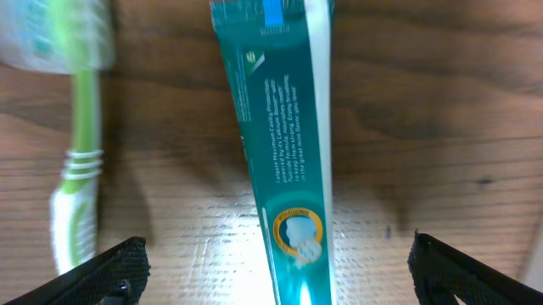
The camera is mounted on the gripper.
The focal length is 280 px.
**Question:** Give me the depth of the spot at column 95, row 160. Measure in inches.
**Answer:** 3.3 inches.

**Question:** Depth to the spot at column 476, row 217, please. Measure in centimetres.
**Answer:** 10.2 centimetres.

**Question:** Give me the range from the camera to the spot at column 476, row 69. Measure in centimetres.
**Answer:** 8.6 centimetres.

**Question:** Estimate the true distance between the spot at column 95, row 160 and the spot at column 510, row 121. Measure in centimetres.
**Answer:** 13.5 centimetres.

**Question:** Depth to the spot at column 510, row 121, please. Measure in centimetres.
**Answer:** 9.2 centimetres.

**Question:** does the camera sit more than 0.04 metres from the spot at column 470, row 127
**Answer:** Yes.

